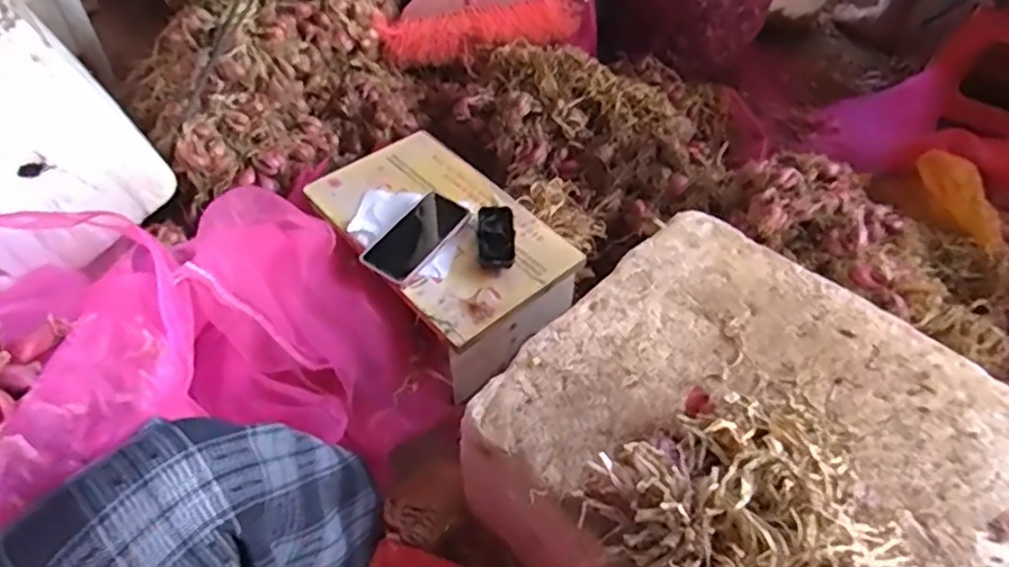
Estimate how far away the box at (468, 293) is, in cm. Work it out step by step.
Opposite edges: (349, 163), (501, 371)
Physical span ≈ 38.7 cm
Span in the image = √((501 − 349)² + (371 − 163)²) = 258 px
Focal length ≈ 640 px
Depth = focal length × physical span / span in the image = 640 × 38.7 / 258 = 96.0 cm
